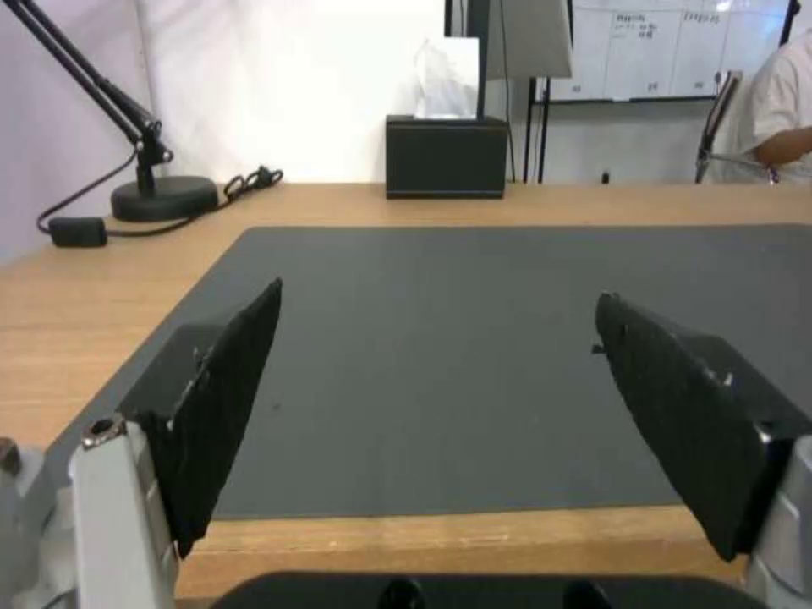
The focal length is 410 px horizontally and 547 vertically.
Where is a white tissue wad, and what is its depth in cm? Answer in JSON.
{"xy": [447, 62], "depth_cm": 68.4}
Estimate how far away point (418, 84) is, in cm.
70.1
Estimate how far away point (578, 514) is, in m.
0.195
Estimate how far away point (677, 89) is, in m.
2.920
